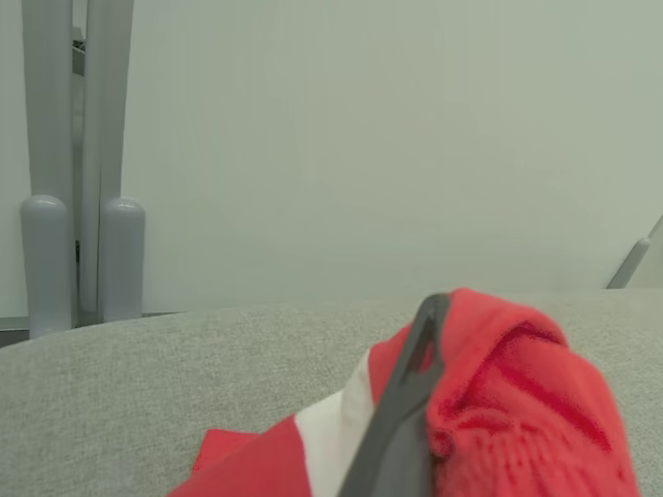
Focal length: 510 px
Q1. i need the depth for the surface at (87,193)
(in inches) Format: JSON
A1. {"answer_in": 22.3}

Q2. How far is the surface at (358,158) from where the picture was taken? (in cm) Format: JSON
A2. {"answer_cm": 63.0}

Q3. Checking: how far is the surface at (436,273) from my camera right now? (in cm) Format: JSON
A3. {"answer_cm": 79.5}

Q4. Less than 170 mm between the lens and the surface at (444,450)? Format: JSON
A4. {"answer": true}

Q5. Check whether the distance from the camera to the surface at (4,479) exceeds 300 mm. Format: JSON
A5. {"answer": false}

